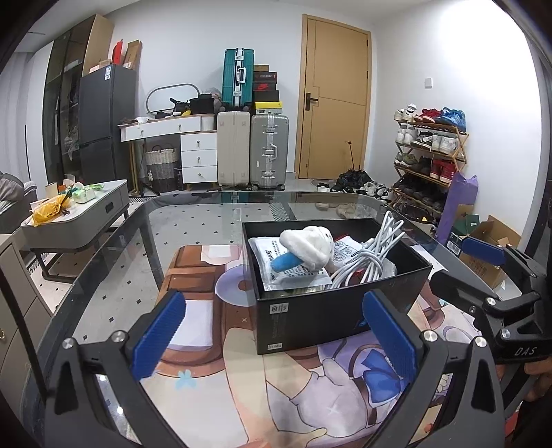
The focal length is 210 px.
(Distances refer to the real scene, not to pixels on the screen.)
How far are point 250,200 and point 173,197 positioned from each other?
0.724 feet

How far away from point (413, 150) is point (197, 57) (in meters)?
2.41

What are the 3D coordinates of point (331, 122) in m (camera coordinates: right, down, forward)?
(0.672, -1.271, 2.235)

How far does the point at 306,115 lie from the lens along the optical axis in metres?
2.16

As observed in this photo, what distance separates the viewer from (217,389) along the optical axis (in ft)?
0.42

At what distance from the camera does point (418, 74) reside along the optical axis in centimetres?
129.1

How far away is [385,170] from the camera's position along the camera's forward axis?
2173 mm

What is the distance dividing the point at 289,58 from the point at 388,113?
4.243 feet

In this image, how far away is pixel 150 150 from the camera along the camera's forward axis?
2.00 m

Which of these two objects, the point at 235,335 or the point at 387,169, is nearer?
the point at 235,335

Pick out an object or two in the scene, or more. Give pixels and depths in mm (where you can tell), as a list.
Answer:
- black box [340,314]: 155 mm
- glass table [193,220]
- cardboard box [482,270]
- low grey side table [76,220]
- white drawer desk [186,148]: 1724 mm
- shoe rack [428,159]: 1361 mm

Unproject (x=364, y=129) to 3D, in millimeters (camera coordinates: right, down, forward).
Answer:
(1147, -1274, 2318)

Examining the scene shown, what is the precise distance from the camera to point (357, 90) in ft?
6.78

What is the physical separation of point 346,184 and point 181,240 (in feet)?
6.53

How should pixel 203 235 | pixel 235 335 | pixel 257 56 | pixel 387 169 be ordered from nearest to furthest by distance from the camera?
pixel 235 335 → pixel 203 235 → pixel 257 56 → pixel 387 169

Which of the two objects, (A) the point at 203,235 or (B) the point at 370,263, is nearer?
(B) the point at 370,263

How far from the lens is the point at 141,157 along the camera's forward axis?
1.84m

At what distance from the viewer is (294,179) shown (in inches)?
97.57
